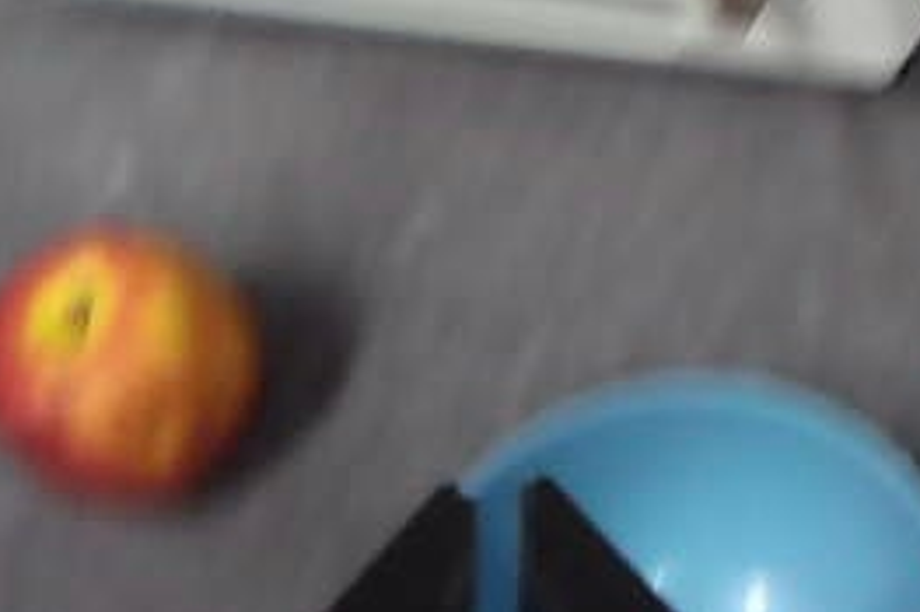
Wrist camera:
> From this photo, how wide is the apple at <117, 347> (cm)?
approximately 7.6 cm
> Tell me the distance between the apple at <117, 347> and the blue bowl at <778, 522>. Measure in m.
approximately 0.173 m
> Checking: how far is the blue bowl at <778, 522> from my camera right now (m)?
approximately 0.351 m
